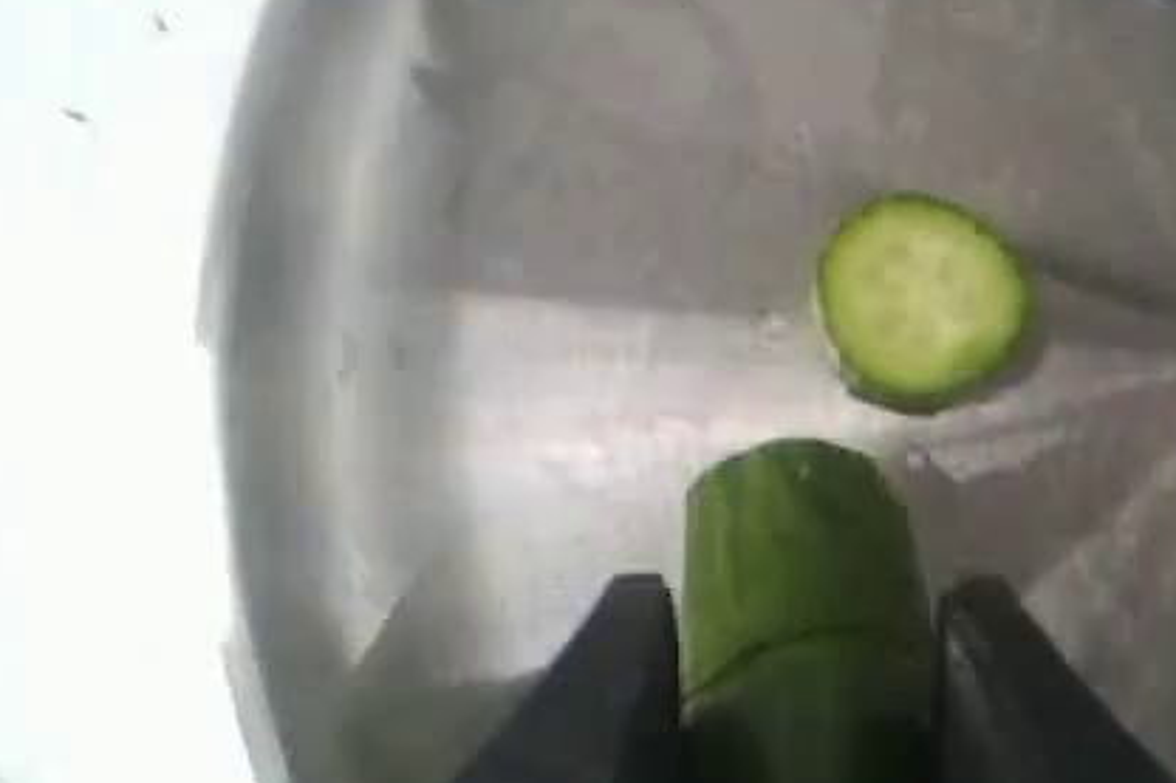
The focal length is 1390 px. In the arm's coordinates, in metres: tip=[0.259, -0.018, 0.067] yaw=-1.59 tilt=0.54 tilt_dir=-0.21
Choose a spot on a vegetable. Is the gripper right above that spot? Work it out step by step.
Vegetable: at (804, 682)
Spot straight below the gripper: (809, 678)
Offset right in the image ≈ -0.002 m
Offset up in the image ≈ 0.001 m
Image right, in the arm's axes = (cos(yaw), sin(yaw)) = (cos(-1.59), sin(-1.59)) = (-0.019, -1.000)
Image up, in the arm's axes = (-sin(yaw), cos(yaw)) = (1.000, -0.019)
Move = offset right × image right + offset up × image up = -0.002 × (-0.019, -1.000) + 0.001 × (1.000, -0.019) = (0.001, 0.002) m
Target = tip + move = (0.259, -0.018) + (0.001, 0.002) = (0.260, -0.016) m
Length of the move = √(0.001² + 0.002²) = 0.002 m
Lined up (within 0.02 m)? 0.002 < 0.02, so yes
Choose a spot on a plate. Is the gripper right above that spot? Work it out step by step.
Plate: at (456, 117)
Spot straight below the gripper: (809, 678)
Offset right in the image ≈ -0.039 m
Offset up in the image ≈ 0.066 m
Image right, in the arm's axes = (cos(yaw), sin(yaw)) = (cos(-1.59), sin(-1.59)) = (-0.019, -1.000)
Image up, in the arm's axes = (-sin(yaw), cos(yaw)) = (1.000, -0.019)
Move = offset right × image right + offset up × image up = -0.039 × (-0.019, -1.000) + 0.066 × (1.000, -0.019) = (0.067, 0.038) m
Target = tip + move = (0.259, -0.018) + (0.067, 0.038) = (0.326, 0.020) m
Length of the move = √(0.067² + 0.038²) = 0.077 m
Lined up (within 0.02 m)? 0.077 ≥ 0.02, so no
